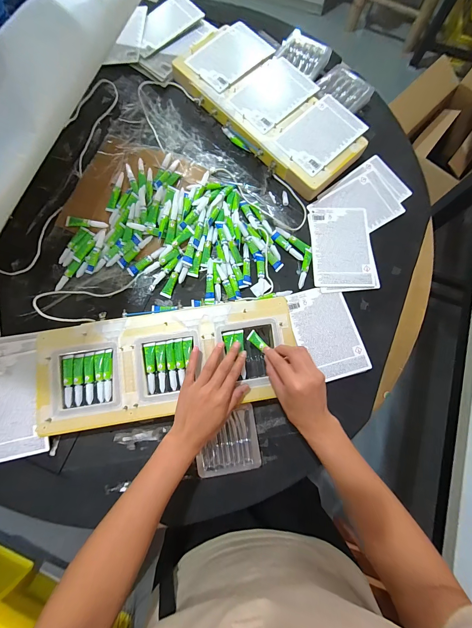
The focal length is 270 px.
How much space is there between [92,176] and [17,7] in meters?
0.23

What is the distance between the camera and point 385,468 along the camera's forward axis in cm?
112.3

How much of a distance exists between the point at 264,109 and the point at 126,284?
45.3cm

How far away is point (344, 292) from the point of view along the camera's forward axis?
50.5cm

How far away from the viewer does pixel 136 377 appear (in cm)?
43.4

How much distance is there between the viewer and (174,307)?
1.583ft

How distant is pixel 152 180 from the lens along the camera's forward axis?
0.53 metres

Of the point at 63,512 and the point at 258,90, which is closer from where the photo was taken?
the point at 63,512

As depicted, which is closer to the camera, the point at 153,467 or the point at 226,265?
the point at 153,467

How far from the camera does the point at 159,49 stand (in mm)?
602

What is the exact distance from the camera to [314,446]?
1.196 ft

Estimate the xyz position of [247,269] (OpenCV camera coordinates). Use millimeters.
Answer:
(21, -86, 507)

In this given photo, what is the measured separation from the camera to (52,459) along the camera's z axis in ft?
1.44

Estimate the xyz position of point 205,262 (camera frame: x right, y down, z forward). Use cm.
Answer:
(-5.9, -10.0, 51.4)

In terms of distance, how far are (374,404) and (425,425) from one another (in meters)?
0.94

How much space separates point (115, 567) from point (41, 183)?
26.18 inches

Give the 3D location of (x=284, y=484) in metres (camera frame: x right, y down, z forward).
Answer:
(0.081, 0.284, 0.442)

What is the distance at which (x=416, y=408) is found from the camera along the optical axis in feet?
3.96

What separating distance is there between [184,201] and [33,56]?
274mm

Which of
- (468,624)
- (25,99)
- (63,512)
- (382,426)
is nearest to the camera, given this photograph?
(468,624)

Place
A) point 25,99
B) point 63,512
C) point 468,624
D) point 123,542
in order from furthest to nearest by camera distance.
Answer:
point 63,512
point 25,99
point 123,542
point 468,624

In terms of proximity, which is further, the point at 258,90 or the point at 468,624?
the point at 258,90

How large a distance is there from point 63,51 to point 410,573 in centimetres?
81.3
